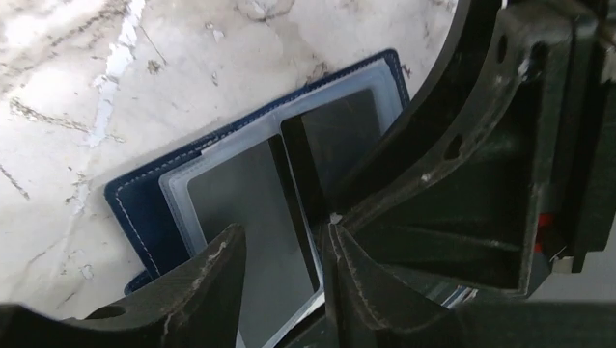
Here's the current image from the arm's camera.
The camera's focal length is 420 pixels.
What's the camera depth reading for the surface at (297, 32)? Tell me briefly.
About 198 mm.
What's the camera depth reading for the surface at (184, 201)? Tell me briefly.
About 155 mm from the camera.
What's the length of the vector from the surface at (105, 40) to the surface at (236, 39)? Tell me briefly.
About 52 mm, straight-line.
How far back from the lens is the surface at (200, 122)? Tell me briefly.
179 mm.
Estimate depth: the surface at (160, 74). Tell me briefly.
Around 168 mm.
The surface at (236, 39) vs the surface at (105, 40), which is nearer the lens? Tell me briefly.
The surface at (105, 40), it seems.
